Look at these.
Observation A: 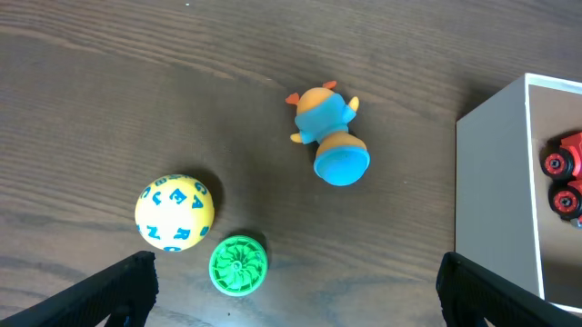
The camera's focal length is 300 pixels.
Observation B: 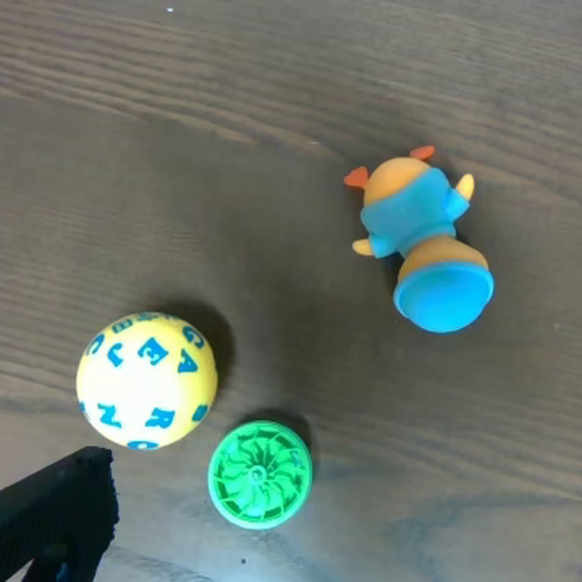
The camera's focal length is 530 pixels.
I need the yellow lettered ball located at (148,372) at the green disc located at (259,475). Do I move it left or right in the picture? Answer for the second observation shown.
Right

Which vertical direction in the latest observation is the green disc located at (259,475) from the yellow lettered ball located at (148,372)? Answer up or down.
Down

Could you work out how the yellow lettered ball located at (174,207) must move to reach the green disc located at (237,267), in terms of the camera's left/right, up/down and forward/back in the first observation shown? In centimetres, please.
Right by 4.6 cm / down by 5.6 cm / forward by 2.4 cm

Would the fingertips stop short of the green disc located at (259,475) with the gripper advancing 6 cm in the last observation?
Yes

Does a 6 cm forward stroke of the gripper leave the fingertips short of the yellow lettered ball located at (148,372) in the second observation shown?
Yes

